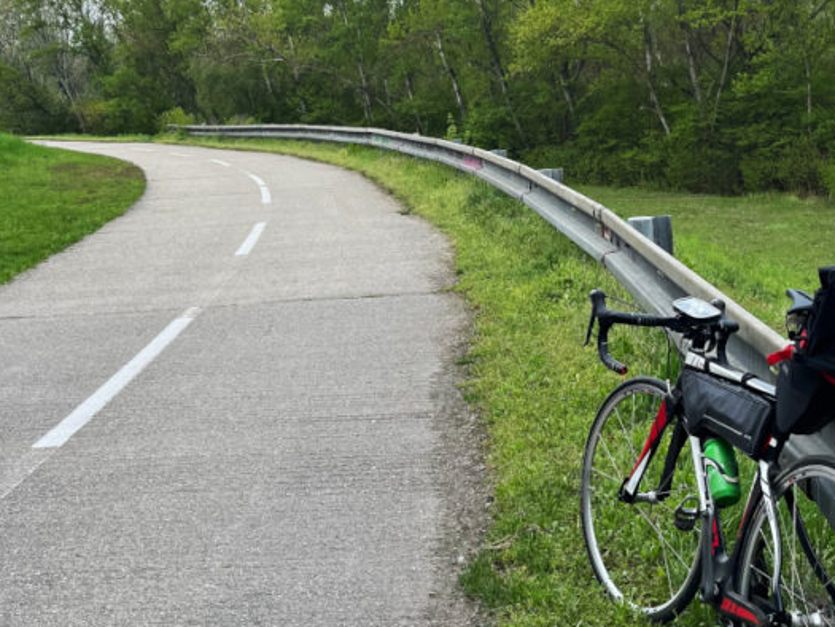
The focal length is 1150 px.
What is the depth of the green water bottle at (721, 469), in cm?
368.2
